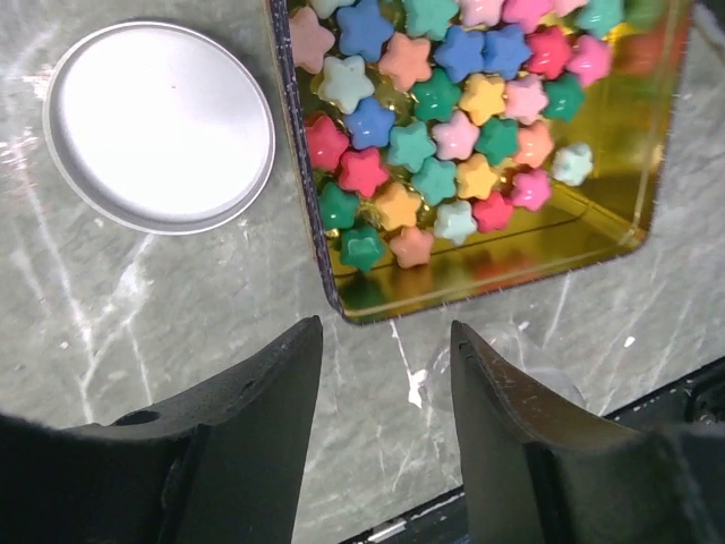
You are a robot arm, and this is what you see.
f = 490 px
### Which of the spot at pixel x=196, y=360 and the spot at pixel x=206, y=133 is at the greater distance from the camera?
the spot at pixel x=196, y=360

### The spot at pixel x=250, y=256 is how far from the camera?
25.2 centimetres

### Check which of the spot at pixel x=566, y=280 and the spot at pixel x=471, y=41 is farther from the camera.
the spot at pixel x=566, y=280

### What's the distance from my viewpoint to the spot at pixel x=460, y=195?
24.9 centimetres

### Checking: how far is the spot at pixel x=41, y=84 from my camera right now?
19.7 centimetres

### how far apart the spot at pixel x=41, y=84 and the spot at pixel x=460, y=195
18.4 centimetres

### What's the distance between the spot at pixel x=206, y=133 and the spot at pixel x=196, y=360?
12.3 centimetres

### distance the spot at pixel x=250, y=256 and the spot at pixel x=471, y=41
14.6 centimetres

